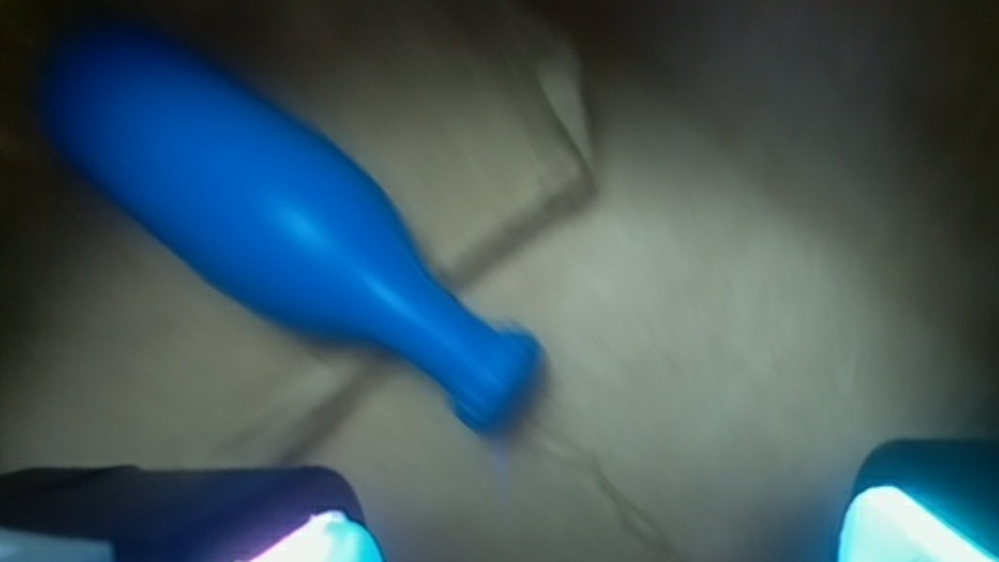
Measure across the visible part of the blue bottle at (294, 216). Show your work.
Physical span ≈ 3.1 cm
Endpoints: (239, 300), (339, 151)
Span in pixels = √((339 - 239)² + (300 - 151)²) = 179 px
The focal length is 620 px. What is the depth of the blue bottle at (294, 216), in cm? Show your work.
Distance from the camera = focal length · physical span / span in pixels = 620 · 3.1 / 179 = 10.7 cm
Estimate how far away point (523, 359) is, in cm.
9.8
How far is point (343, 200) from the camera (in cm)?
10.5
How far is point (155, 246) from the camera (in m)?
0.136
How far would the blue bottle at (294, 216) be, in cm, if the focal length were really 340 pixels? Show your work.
Distance from the camera = focal length · physical span / span in pixels = 340 · 3.1 / 179 = 5.9 cm
